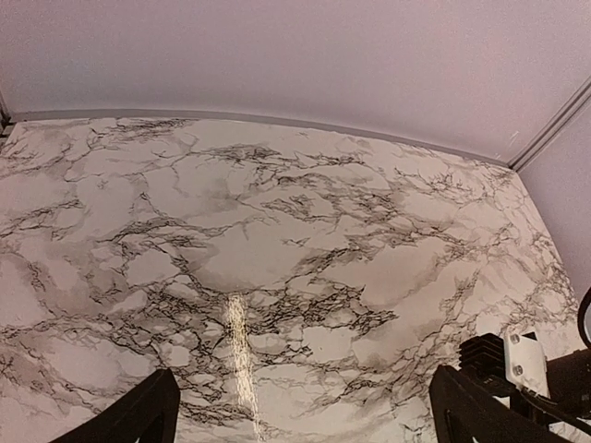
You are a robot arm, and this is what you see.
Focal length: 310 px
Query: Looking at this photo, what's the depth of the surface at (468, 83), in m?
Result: About 0.496 m
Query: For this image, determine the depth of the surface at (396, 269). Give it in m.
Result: About 0.400 m
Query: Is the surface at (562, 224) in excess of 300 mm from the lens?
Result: Yes
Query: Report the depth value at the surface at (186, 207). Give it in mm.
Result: About 355 mm
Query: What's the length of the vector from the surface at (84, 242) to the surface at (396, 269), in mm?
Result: About 387 mm
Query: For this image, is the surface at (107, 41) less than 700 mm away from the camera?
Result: Yes
